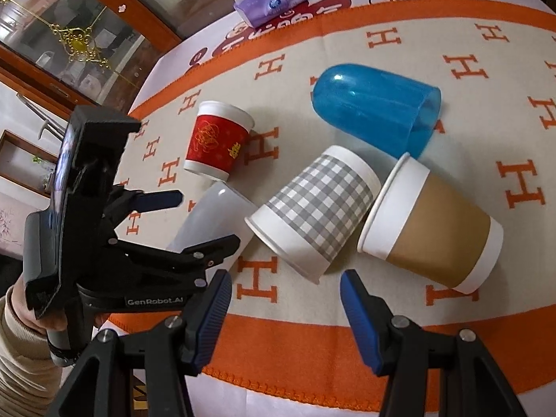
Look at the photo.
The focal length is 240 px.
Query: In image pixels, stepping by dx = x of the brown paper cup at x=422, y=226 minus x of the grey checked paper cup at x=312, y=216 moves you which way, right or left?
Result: right
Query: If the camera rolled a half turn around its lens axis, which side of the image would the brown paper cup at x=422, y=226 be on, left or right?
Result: left
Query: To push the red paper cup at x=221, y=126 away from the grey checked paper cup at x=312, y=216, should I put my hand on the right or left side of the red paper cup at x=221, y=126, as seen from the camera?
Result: right
